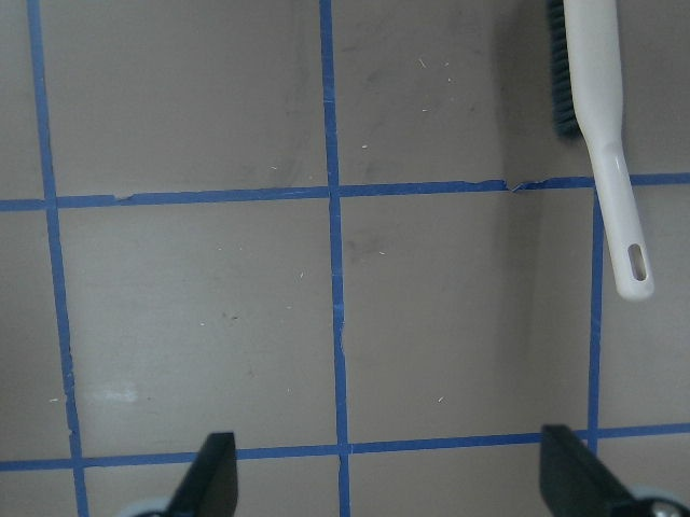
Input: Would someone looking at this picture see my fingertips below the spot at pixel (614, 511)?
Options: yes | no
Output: no
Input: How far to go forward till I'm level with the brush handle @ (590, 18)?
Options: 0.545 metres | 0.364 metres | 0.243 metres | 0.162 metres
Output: 0.243 metres
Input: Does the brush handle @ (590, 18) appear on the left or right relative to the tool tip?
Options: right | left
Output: right
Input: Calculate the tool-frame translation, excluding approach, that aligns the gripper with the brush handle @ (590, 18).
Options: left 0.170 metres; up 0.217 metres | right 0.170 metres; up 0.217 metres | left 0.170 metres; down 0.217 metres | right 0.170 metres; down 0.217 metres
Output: right 0.170 metres; up 0.217 metres
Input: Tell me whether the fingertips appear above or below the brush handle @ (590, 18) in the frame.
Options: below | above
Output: below
